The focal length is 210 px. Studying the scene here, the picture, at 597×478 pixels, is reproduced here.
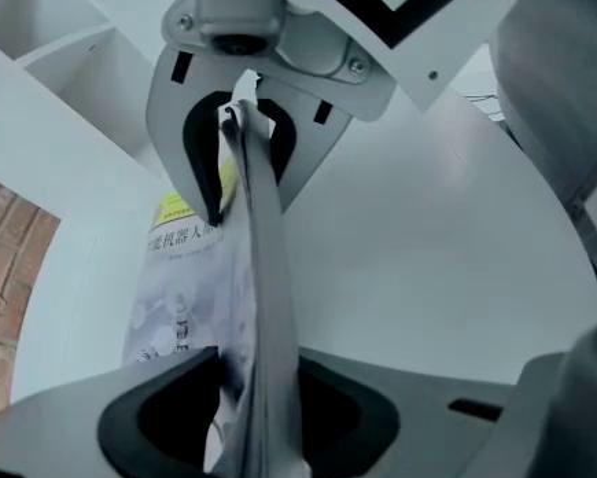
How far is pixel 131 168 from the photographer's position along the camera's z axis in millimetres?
197

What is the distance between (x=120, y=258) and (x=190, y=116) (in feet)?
0.74

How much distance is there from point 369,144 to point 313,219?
0.08 m

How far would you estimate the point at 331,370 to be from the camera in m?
0.07

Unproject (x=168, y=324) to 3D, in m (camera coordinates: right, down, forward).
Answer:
(-0.087, 0.060, 0.116)

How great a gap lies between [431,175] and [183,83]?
0.522ft

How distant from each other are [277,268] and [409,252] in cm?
7.7

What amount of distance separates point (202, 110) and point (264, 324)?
9.6cm

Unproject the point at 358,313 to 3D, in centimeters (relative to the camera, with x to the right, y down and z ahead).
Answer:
(3.4, 4.0, 11.0)

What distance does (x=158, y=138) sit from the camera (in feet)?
0.26

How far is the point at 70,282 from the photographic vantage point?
0.651 ft

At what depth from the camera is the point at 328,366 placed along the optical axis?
0.07m

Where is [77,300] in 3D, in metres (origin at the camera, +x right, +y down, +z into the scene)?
(-0.310, 0.087, 0.181)

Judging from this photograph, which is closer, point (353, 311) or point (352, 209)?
point (353, 311)

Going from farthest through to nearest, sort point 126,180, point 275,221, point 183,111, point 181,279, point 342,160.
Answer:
1. point 126,180
2. point 342,160
3. point 181,279
4. point 275,221
5. point 183,111

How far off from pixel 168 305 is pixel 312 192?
0.443 ft

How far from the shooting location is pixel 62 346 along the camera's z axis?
144 mm

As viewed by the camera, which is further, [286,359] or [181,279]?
[181,279]

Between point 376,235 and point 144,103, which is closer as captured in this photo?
point 376,235

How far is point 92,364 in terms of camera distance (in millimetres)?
125

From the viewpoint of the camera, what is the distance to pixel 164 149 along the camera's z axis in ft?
0.27

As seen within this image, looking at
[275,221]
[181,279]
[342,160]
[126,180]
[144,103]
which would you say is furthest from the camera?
[144,103]

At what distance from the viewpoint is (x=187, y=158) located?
9.0 centimetres
